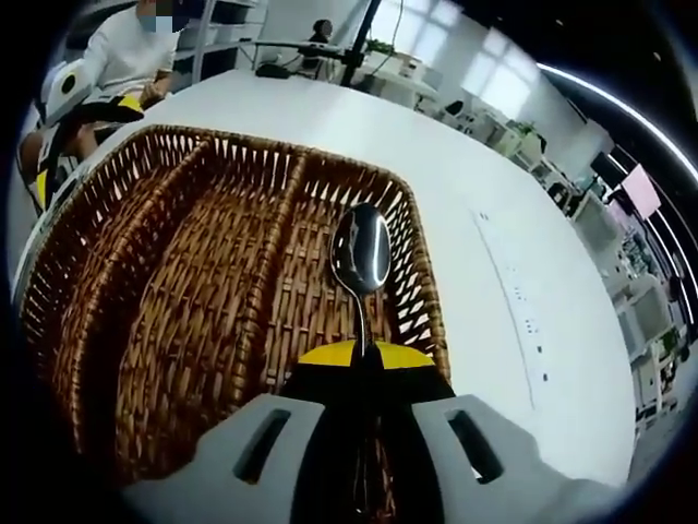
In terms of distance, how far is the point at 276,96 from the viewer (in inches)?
14.66

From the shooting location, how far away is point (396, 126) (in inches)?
17.05

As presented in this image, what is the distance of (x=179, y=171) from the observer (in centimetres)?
10.9

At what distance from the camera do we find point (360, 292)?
5.57 inches

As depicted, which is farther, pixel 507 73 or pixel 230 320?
pixel 507 73

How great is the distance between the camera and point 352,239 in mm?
152

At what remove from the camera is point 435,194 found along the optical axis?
0.283m

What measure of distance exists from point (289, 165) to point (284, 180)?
1.7cm

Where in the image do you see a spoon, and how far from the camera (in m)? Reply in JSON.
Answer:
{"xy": [361, 249], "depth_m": 0.148}

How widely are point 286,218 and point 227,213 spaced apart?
0.066 metres

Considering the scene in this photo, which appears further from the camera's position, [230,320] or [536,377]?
[536,377]

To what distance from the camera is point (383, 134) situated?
37.1 centimetres

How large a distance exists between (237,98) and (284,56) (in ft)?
10.867

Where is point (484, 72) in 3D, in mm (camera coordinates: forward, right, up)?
(2768, 2155, 3008)

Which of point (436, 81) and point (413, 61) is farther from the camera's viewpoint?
point (436, 81)

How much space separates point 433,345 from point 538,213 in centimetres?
53.7

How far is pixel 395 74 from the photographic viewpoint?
176.5 centimetres

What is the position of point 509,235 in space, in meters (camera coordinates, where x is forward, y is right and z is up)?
(0.290, 0.218, 0.013)
